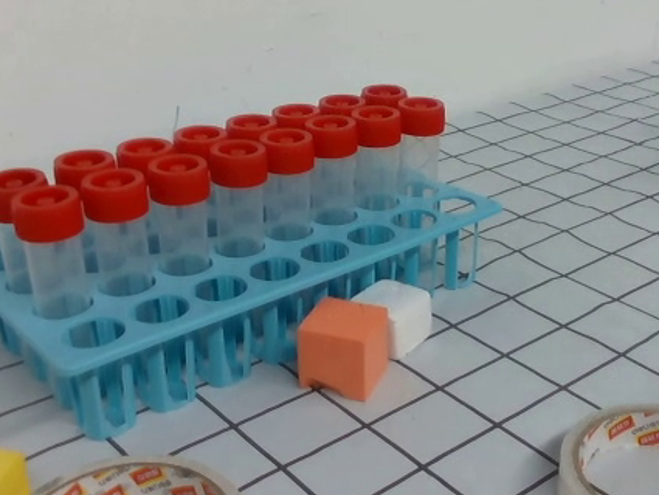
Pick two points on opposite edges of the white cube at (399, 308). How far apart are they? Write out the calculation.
True span: about 4.1 cm
Opposite edges: (381, 281), (421, 342)
Span in pixels = sqrt((421 - 381)^2 + (342 - 281)^2) = 73 px
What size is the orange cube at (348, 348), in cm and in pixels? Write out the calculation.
True span: about 4.9 cm
Opposite edges: (298, 340), (388, 356)
Span in pixels = sqrt((388 - 298)^2 + (356 - 340)^2) = 91 px
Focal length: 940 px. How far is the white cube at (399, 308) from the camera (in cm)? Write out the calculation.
Depth = focal length * true span / span in pixels = 940 * 4.1 / 73 = 52.8 cm
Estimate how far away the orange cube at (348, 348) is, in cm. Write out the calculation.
Depth = focal length * true span / span in pixels = 940 * 4.9 / 91 = 50.6 cm
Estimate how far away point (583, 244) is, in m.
0.652
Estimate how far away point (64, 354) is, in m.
0.419
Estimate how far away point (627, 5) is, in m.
1.050
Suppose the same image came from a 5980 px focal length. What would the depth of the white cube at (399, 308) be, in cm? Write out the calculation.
Depth = focal length * true span / span in pixels = 5980 * 4.1 / 73 = 335.9 cm
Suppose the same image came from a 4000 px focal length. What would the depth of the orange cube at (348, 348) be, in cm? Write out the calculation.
Depth = focal length * true span / span in pixels = 4000 * 4.9 / 91 = 215.4 cm
